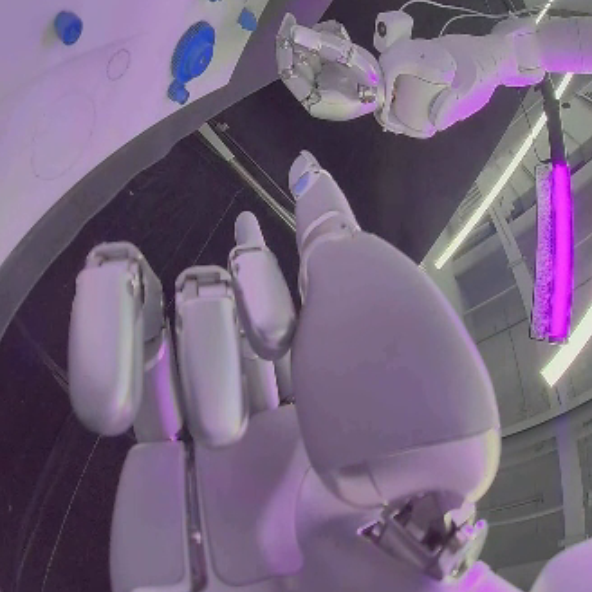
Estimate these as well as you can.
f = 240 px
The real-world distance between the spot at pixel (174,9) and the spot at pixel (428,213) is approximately 4.7 feet.
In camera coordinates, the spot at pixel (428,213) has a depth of 4.1 feet.
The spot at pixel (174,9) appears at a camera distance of 0.5 feet.
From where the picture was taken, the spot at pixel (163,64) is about 0.6 feet away.
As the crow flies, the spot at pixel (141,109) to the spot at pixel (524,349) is 10.5 feet.
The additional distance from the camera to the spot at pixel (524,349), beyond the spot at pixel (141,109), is 5.6 feet.
